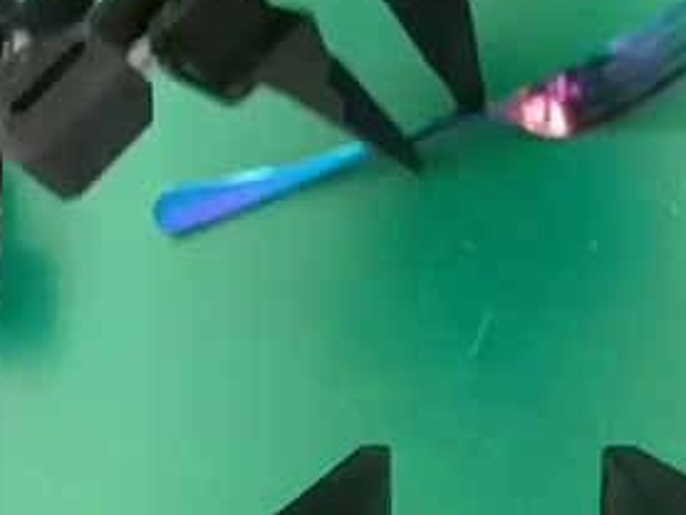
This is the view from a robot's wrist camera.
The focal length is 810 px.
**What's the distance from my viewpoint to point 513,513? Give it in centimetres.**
about 20.4 centimetres

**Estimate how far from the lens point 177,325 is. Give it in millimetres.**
about 284 millimetres

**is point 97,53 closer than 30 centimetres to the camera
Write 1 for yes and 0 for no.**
1

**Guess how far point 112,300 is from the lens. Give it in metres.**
about 0.303 metres

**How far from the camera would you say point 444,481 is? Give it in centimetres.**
about 21.6 centimetres

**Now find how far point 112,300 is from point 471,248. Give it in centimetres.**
about 14.0 centimetres

